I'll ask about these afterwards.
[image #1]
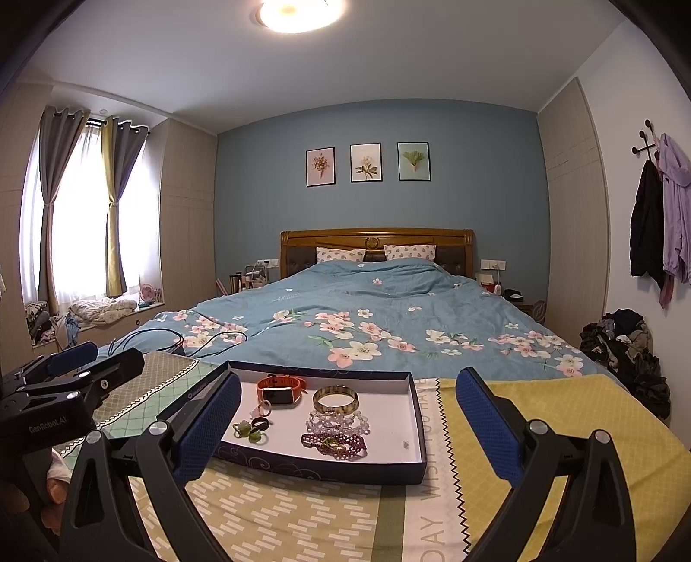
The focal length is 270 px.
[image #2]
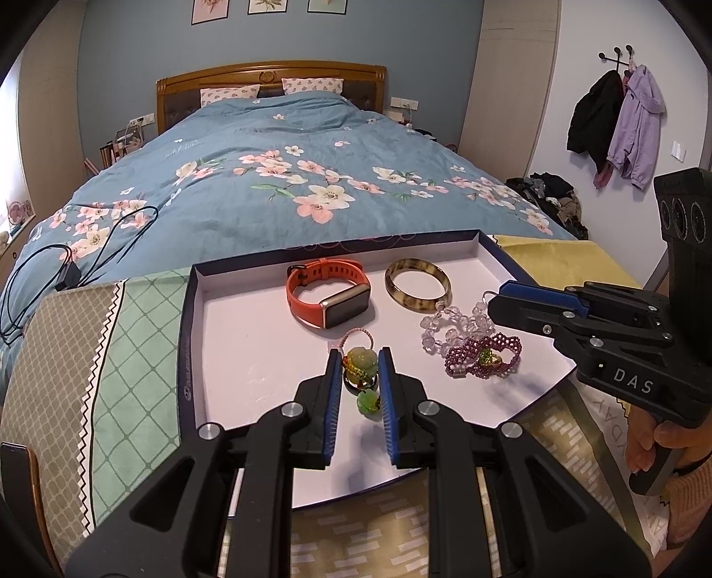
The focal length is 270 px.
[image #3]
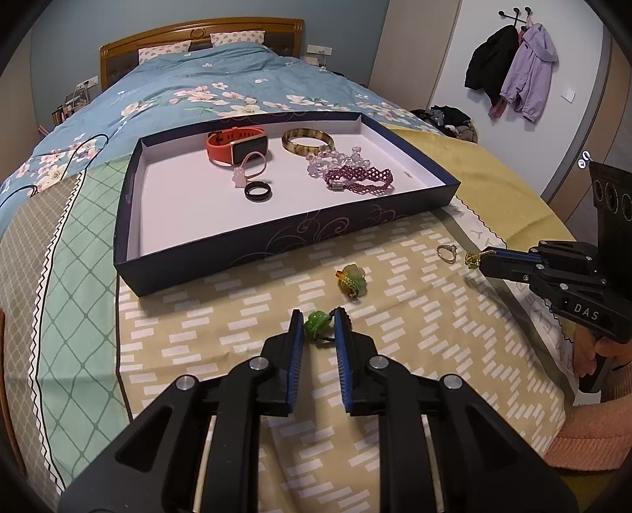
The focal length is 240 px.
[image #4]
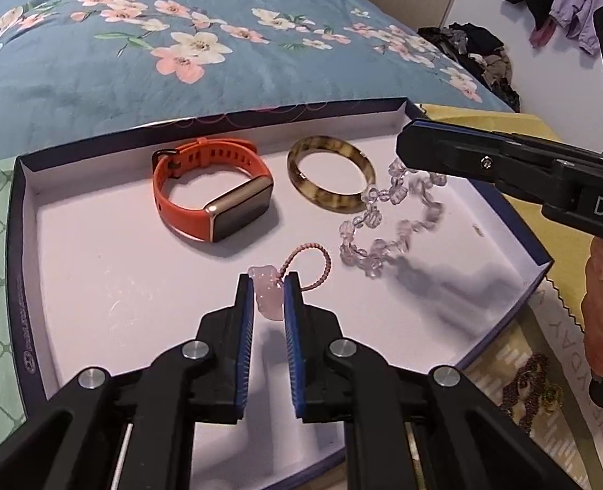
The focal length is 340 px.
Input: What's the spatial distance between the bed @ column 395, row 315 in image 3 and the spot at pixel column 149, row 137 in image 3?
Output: 0.29 m
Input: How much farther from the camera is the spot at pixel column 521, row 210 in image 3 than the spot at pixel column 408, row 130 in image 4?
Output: 0.16 m
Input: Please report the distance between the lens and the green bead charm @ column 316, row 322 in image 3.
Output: 0.13 m
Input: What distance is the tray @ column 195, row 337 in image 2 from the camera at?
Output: 0.17 m
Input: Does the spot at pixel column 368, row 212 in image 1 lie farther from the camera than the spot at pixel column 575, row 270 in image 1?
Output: yes
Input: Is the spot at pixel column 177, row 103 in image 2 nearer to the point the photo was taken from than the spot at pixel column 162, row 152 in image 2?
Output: no
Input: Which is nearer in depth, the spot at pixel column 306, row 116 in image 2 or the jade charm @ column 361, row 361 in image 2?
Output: the jade charm @ column 361, row 361 in image 2
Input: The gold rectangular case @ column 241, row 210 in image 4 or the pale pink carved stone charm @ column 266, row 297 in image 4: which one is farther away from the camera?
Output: the gold rectangular case
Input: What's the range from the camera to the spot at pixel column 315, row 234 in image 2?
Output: 0.42 m
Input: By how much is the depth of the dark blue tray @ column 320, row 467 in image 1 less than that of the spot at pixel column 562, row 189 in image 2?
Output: 1.05 m
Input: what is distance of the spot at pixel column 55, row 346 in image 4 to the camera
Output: 0.12 m
